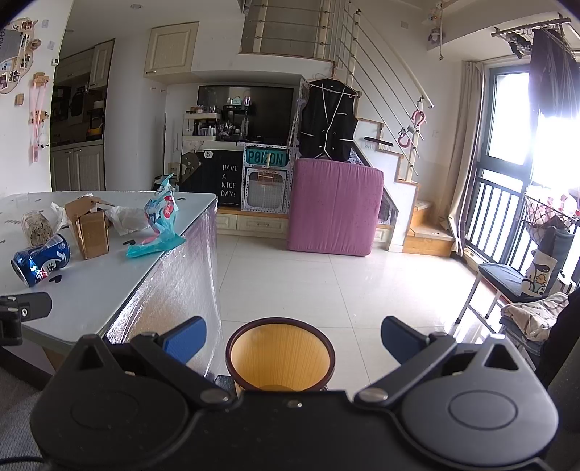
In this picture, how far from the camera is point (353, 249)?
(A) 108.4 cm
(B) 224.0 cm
(B) 224.0 cm
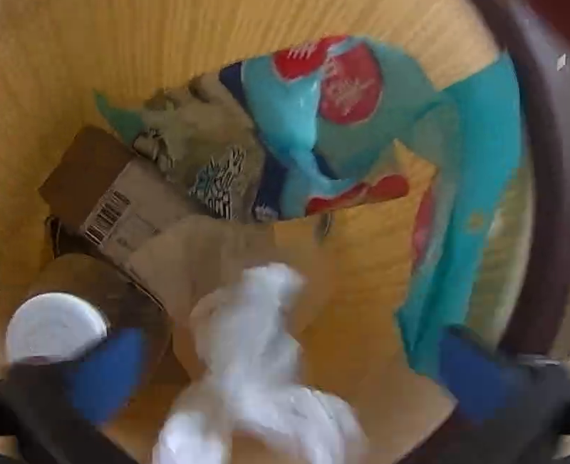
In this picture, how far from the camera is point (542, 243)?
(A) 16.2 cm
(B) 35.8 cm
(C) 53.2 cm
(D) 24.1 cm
(A) 16.2 cm
